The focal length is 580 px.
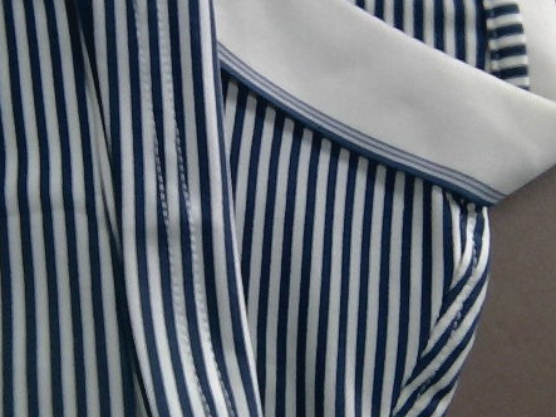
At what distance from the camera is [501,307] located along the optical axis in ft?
0.613

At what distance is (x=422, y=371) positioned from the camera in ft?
0.567

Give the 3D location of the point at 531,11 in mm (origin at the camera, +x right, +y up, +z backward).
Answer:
(80, 63, -191)

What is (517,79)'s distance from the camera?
0.615ft

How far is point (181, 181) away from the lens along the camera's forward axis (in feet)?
0.533

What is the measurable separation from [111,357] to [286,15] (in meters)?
0.115

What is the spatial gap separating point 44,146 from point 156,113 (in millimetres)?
34

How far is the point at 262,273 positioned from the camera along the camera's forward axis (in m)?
0.170

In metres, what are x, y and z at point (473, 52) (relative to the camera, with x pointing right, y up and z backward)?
(0.062, 0.049, -0.189)

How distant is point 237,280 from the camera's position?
0.163m

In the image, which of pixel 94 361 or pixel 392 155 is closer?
pixel 94 361

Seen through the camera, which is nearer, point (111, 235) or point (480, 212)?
point (111, 235)

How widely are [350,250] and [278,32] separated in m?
0.071

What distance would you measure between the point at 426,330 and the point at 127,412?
88mm

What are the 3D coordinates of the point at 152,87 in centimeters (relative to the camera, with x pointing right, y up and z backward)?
(-3.6, 3.5, -16.5)

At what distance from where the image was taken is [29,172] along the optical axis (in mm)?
162

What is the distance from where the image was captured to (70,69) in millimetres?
168

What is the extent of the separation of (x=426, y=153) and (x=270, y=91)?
0.051m

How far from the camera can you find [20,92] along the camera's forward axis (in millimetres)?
164

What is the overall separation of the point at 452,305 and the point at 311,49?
0.288ft

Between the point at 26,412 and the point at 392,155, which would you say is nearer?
the point at 26,412
